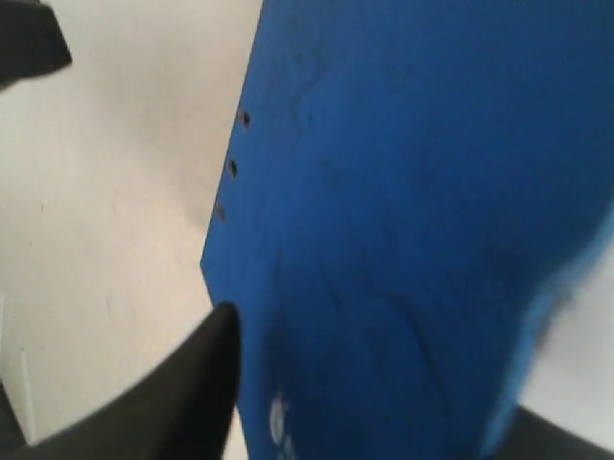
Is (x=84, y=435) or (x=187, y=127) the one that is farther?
(x=187, y=127)

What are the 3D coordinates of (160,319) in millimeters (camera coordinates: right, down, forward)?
(-80, 61, 264)

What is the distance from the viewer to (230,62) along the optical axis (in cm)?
20.6

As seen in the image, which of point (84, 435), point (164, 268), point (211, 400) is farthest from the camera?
point (164, 268)

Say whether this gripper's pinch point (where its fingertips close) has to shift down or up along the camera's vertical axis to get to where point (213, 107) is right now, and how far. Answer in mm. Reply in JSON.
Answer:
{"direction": "up", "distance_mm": 79}

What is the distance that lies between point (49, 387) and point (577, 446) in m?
0.444

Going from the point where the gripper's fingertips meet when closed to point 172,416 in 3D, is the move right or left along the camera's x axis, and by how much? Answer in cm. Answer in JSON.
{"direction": "left", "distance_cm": 1.9}

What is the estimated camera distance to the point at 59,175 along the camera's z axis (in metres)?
0.358

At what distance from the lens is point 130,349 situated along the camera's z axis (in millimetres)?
292

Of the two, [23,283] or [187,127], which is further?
[23,283]

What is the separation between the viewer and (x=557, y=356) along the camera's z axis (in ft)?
0.397

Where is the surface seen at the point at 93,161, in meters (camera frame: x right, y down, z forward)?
(-0.140, -0.032, 0.314)

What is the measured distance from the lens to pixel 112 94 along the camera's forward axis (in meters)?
0.287

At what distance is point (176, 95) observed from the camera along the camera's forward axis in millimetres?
239

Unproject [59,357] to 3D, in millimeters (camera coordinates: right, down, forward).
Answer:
(-198, 119, 384)

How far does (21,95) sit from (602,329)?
17.50 inches

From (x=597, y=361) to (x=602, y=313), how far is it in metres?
0.012

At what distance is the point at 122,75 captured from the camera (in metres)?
0.278

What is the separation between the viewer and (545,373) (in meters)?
0.123

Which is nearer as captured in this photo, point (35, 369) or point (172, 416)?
point (172, 416)

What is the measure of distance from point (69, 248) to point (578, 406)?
1.110 feet

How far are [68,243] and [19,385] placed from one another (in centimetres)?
21.5

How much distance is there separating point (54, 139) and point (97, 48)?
9.8 cm

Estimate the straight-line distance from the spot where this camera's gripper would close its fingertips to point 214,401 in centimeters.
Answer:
3.3

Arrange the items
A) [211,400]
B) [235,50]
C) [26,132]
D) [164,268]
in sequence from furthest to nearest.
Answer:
1. [26,132]
2. [164,268]
3. [235,50]
4. [211,400]

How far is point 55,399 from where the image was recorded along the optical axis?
1.298ft

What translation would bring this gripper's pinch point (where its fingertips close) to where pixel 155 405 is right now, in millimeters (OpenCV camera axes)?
(-23, -1, -46)
